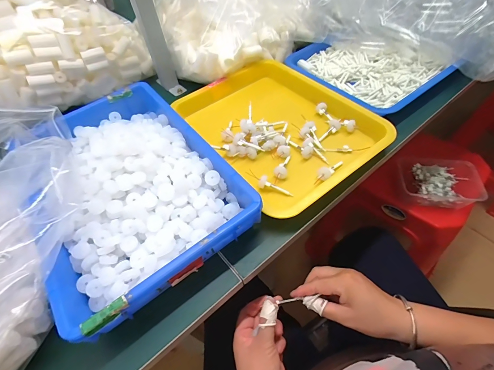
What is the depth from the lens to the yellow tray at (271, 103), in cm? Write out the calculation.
Edge pixels: (237, 71), (337, 185)
Real span across the line of sight ≈ 27.6 cm
Span in the image = √((337 - 237)² + (185 - 71)²) = 152 px
Focal length ≈ 270 px
Distance = focal length × real span / span in the image = 270 × 27.6 / 152 = 49.0 cm
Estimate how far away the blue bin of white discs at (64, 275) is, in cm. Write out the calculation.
Edge pixels: (58, 333), (253, 187)
Real span across the line of sight ≈ 36.0 cm
Span in the image = √((253 - 58)² + (333 - 187)²) = 244 px
Distance = focal length × real span / span in the image = 270 × 36.0 / 244 = 39.8 cm
